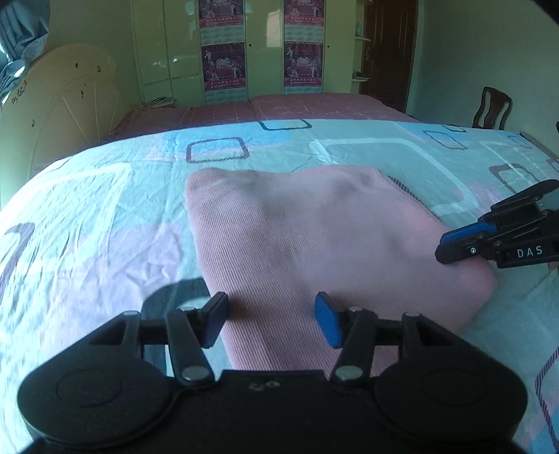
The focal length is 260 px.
more remote of the point at column 107, row 279 and the point at column 136, row 53 - the point at column 136, row 53
distance between the point at column 312, row 340 and the point at column 107, row 279 - 19.6 cm
closer: the point at column 423, row 150 or the point at column 312, row 340 - the point at column 312, row 340
measured depth of the point at column 390, row 96 - 288.9 cm
the point at column 329, row 321 depth (from camera) - 11.5 cm
